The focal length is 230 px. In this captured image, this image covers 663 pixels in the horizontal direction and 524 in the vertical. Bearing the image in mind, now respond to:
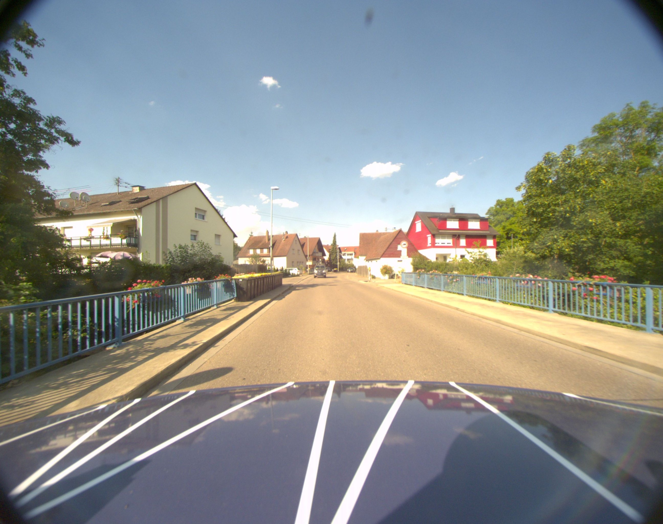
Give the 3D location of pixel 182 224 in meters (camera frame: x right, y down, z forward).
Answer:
(-16.02, -4.33, 24.86)

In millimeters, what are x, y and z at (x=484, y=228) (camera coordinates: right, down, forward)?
(23301, -5556, 35656)

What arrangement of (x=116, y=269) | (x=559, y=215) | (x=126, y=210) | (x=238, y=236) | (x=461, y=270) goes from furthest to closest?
(x=238, y=236), (x=126, y=210), (x=461, y=270), (x=116, y=269), (x=559, y=215)

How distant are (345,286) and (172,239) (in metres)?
18.4

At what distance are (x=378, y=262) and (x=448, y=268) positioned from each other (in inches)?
653

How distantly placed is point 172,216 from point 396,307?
2458 centimetres

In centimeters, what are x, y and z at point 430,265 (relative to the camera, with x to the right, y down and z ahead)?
(744, 7, 1764)

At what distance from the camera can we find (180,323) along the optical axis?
6256mm

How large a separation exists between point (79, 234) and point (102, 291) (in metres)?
17.5

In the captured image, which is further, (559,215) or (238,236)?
(238,236)

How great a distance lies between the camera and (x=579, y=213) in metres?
11.2

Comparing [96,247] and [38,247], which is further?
[96,247]

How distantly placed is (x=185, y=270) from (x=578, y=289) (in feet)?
65.1

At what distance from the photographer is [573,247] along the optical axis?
12100 millimetres

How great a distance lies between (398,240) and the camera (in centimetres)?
3355

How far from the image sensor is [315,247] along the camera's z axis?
70.9m

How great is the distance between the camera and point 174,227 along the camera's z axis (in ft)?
78.4

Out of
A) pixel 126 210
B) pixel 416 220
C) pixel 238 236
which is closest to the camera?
pixel 126 210

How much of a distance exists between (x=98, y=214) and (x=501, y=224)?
205 ft

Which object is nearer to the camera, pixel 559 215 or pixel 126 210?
pixel 559 215

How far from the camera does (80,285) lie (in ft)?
47.5

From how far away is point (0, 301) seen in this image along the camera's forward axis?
2784 mm

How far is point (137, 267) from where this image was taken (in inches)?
558
